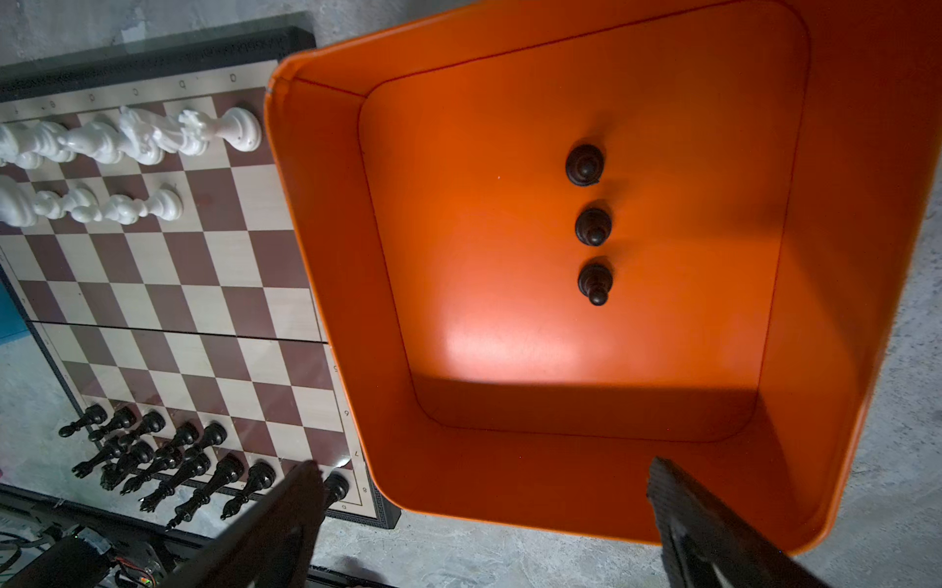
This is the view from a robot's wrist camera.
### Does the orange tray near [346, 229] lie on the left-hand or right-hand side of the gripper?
left

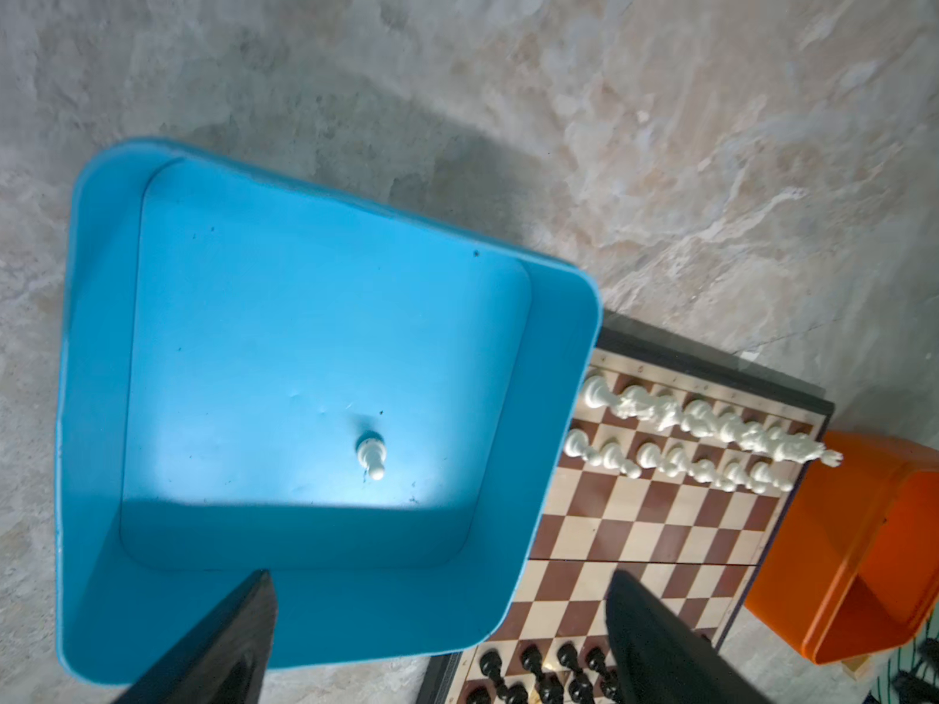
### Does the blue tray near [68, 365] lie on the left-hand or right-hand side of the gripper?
left

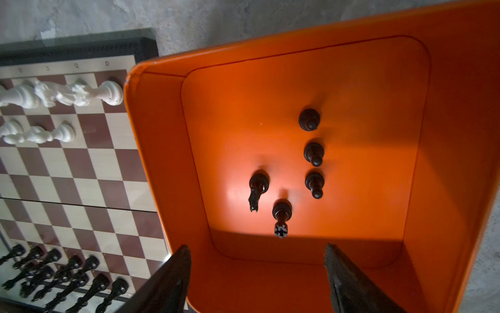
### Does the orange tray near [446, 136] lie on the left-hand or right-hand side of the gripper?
right

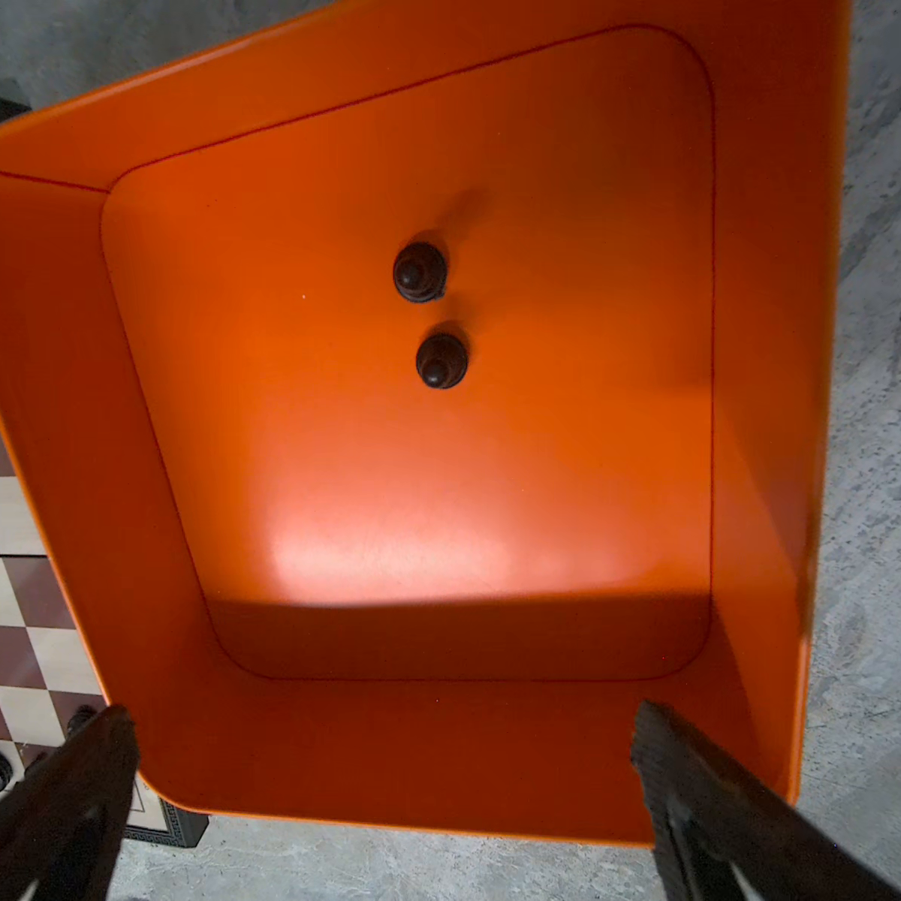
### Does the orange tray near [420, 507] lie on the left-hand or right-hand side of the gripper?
right

